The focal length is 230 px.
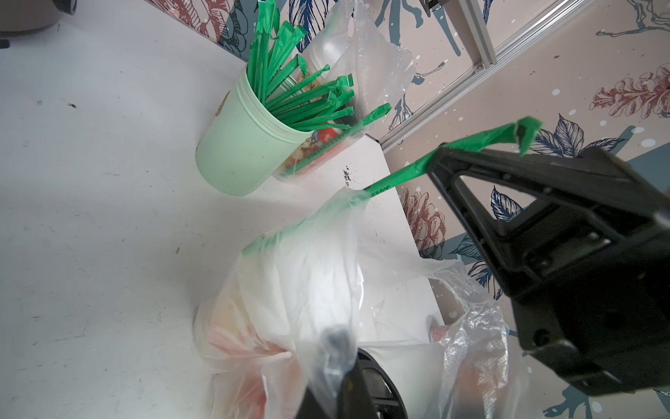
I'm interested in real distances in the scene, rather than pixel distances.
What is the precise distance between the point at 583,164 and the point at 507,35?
82.0 centimetres

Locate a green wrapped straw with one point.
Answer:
[395, 176]

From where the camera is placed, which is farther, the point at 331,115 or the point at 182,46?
the point at 182,46

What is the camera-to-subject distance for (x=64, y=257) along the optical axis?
214 millimetres

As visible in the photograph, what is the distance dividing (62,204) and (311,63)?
351mm

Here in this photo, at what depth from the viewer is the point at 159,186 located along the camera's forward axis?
0.297 meters

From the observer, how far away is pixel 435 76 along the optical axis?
76.0 centimetres

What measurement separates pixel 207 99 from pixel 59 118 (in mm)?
194

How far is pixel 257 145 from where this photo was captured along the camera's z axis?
0.291 metres

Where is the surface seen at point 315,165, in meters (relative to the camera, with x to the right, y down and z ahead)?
(-0.033, -0.067, 0.431)

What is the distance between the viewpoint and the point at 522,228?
12.2 centimetres

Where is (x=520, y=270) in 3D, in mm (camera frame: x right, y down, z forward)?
(91, 30, 114)

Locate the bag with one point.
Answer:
(289, 276)

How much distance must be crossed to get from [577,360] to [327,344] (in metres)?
0.100

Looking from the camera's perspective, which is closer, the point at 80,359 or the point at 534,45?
the point at 80,359

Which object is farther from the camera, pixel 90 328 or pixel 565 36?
pixel 565 36

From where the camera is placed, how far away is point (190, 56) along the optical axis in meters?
0.423

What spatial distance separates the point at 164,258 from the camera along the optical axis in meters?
0.268

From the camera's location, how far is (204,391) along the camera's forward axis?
0.803 ft
